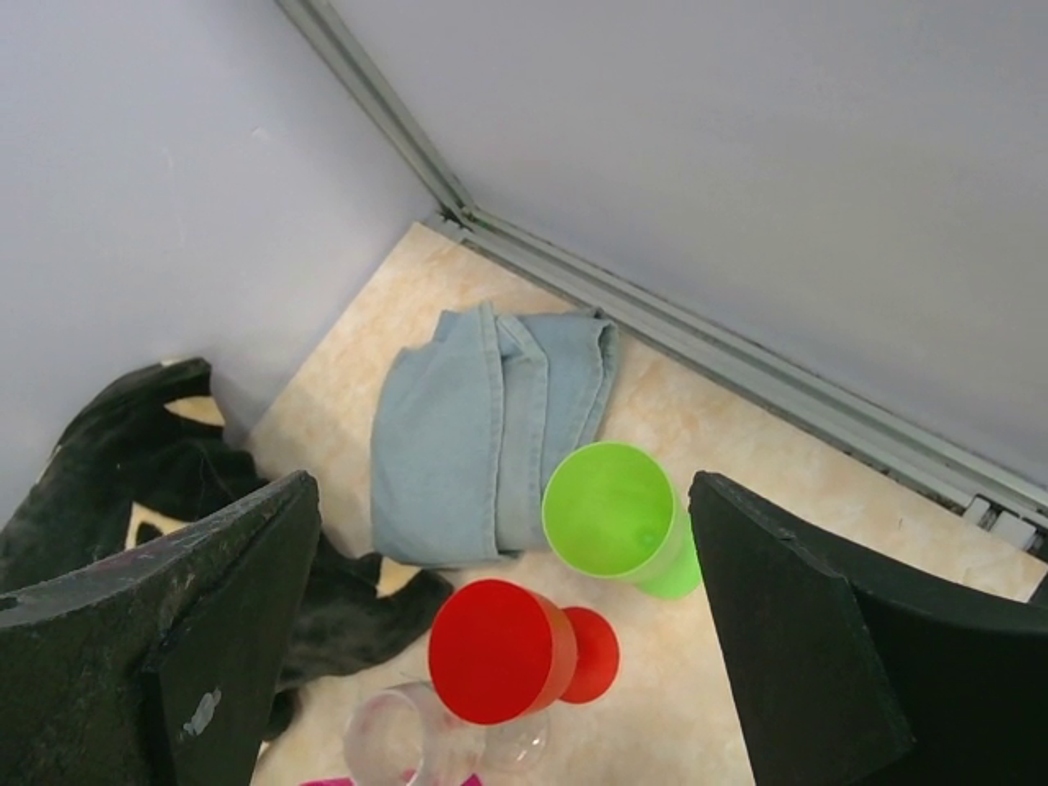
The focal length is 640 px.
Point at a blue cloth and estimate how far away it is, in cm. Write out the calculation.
Pixel: (485, 408)
Edge pixels: (484, 563), (500, 314)
Size in pixels = √((500 - 484)² + (563 - 314)²) = 250 px
True size ≈ 22.8 cm
Depth = focal length · true size / size in pixels = 640 · 22.8 / 250 = 58.4 cm
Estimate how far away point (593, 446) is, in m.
0.408
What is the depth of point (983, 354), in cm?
38.9
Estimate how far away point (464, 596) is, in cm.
40.1
